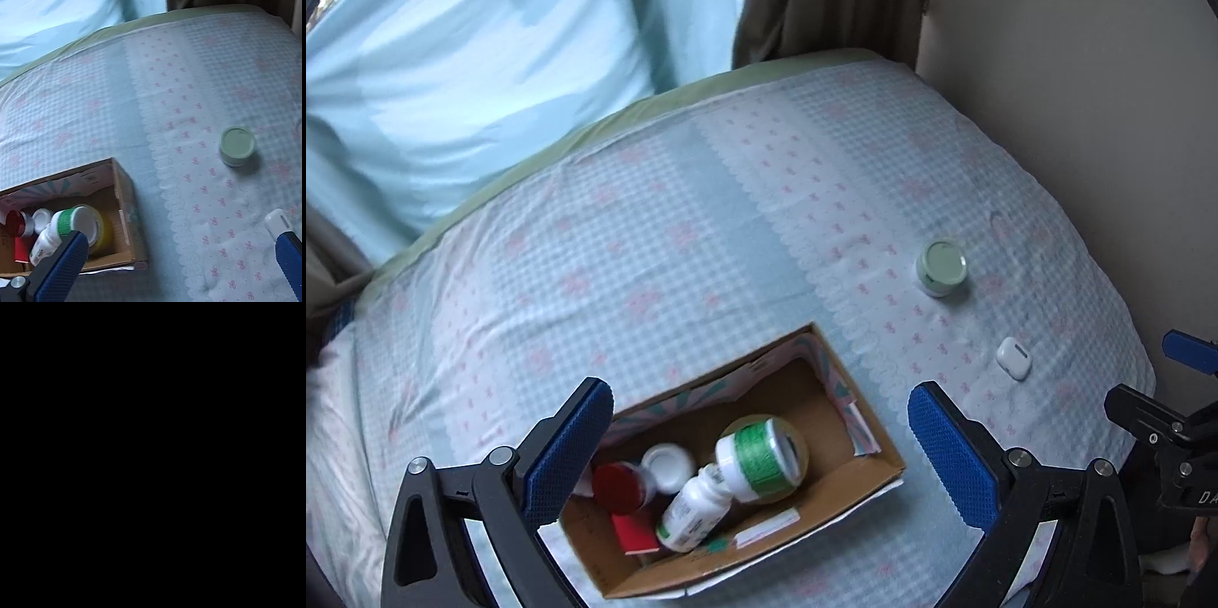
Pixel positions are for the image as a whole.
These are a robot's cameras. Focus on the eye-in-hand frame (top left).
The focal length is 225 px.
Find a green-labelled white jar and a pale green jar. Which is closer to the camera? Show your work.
Green-labelled white jar: at (72, 218), depth ≈ 31.7 cm
Pale green jar: at (237, 146), depth ≈ 39.9 cm
Depths: 31.7 < 39.9
Answer: green-labelled white jar
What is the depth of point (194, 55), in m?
0.534
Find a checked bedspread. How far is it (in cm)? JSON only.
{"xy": [180, 96], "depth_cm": 49.0}
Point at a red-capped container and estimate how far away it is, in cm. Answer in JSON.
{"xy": [16, 224], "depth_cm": 33.3}
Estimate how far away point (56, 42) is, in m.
0.824
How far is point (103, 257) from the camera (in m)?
0.358
